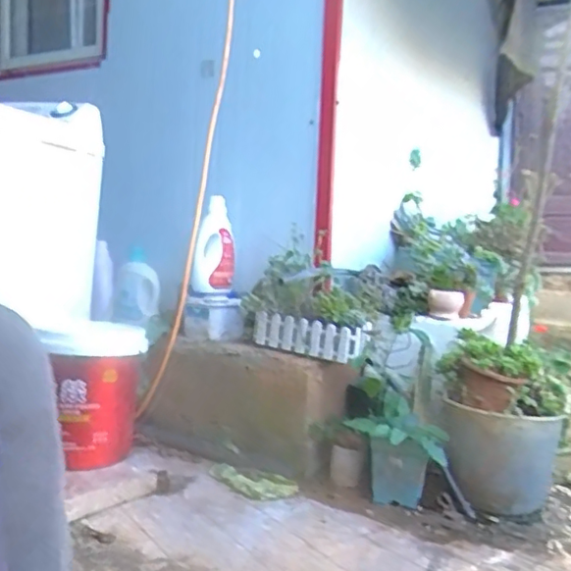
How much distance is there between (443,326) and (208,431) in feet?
2.35

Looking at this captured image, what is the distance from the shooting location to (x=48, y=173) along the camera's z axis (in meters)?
1.61

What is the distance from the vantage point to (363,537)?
1280mm

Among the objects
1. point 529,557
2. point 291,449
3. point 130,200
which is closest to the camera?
point 529,557

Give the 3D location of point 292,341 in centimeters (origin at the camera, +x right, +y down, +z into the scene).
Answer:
(1.9, 14.6, 156.0)

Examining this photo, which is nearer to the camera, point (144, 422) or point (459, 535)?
point (459, 535)

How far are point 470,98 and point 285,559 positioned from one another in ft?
4.17

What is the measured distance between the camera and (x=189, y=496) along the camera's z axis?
55.31 inches

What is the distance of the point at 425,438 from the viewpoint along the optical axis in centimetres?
141.2

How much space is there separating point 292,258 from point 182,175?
48.3cm

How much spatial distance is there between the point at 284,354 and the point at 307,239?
1.005 feet

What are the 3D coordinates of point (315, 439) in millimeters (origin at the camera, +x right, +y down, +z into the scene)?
(77, 394, 1546)

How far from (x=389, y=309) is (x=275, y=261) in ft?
1.15

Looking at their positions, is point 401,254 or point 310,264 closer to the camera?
point 310,264

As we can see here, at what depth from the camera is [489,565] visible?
1209mm

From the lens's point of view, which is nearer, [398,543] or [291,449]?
[398,543]

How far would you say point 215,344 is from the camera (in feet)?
5.43

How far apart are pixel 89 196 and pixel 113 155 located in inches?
18.58

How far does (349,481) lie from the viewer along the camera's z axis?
151.4 cm

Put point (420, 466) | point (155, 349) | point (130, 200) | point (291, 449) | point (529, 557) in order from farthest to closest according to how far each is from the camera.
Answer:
point (130, 200), point (155, 349), point (291, 449), point (420, 466), point (529, 557)

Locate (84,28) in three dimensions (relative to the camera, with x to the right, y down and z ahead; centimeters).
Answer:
(-69.0, -88.3, 207.1)

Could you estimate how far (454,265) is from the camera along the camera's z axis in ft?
5.86

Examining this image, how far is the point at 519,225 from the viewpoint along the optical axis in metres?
2.28
